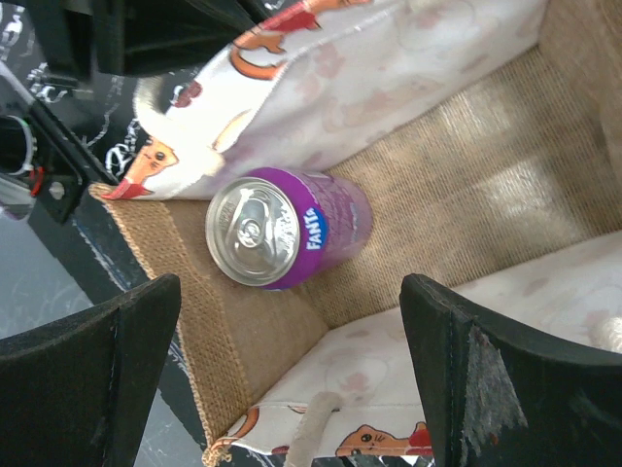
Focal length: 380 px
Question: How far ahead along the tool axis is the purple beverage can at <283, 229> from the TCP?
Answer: Approximately 0.037 metres

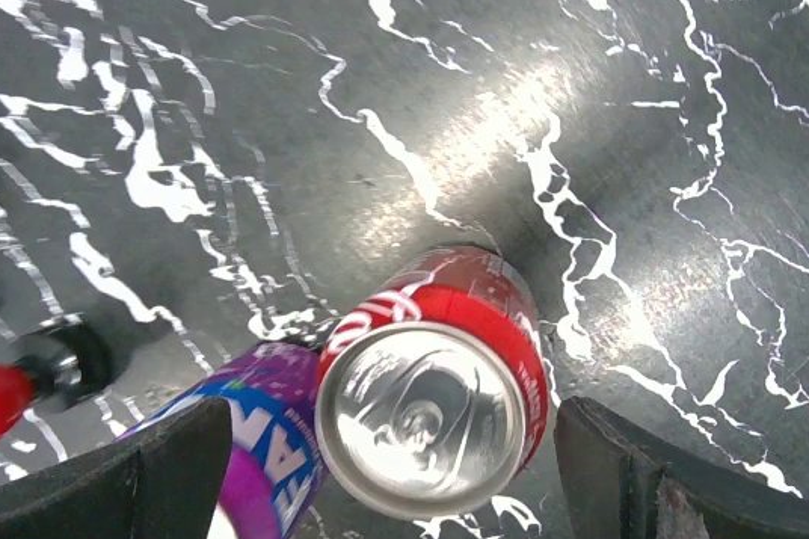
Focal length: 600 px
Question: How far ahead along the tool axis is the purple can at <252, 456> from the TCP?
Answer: Approximately 0.008 metres

